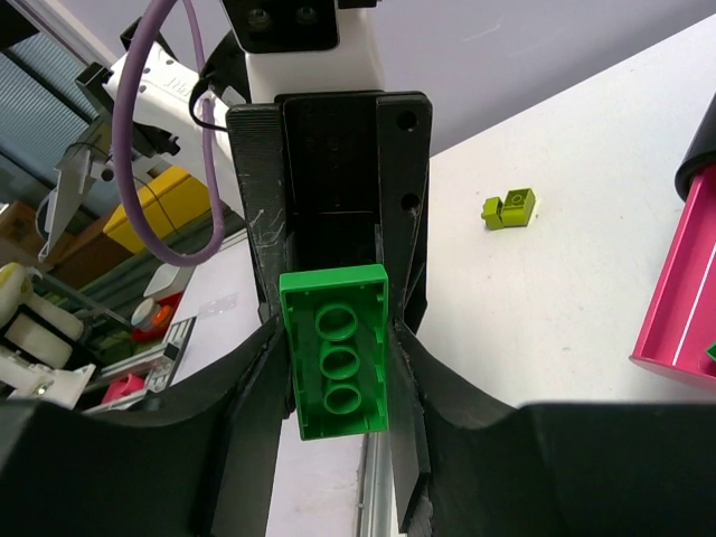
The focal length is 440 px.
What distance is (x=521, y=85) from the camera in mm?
742

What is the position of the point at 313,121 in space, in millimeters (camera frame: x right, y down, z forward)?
(-19, -65, 185)

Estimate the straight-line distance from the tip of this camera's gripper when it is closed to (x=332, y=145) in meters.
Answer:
0.08

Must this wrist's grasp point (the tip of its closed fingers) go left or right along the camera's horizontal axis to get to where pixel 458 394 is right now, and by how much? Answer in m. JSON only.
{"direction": "right", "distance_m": 0.025}

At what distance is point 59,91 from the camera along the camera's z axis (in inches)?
113.41

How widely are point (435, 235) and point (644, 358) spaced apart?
0.42 m

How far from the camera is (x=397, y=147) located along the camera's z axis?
17.7 centimetres

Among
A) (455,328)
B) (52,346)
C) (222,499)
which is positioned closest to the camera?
(222,499)

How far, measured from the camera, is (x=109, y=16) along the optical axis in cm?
72.2

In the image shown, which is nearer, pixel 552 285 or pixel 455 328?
pixel 552 285

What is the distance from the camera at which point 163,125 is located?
40.4 cm

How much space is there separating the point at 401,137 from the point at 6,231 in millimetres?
4065

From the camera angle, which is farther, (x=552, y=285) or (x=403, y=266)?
(x=552, y=285)

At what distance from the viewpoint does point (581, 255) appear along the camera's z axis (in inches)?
19.59

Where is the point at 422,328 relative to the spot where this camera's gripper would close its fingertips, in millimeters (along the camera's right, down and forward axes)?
(90, 53, 427)

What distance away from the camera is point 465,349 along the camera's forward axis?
0.52 m

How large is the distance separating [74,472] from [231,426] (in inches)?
1.43

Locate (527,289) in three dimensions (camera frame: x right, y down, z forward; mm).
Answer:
(199, 16, 514)

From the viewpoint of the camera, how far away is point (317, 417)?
0.486 ft

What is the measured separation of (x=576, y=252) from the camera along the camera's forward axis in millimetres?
504

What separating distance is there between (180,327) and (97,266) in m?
3.42

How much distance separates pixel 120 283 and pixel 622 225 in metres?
3.73

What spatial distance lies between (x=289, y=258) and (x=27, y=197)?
14.212 ft

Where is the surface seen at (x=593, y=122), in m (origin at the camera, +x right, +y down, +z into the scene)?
(0.333, -0.216, 0.614)

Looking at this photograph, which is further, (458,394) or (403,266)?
(403,266)

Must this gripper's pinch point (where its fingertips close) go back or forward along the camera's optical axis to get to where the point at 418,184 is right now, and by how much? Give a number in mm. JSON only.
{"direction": "forward", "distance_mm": 30}

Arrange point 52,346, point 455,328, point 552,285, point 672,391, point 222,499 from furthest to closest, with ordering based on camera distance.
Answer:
point 52,346 > point 455,328 > point 552,285 > point 672,391 > point 222,499
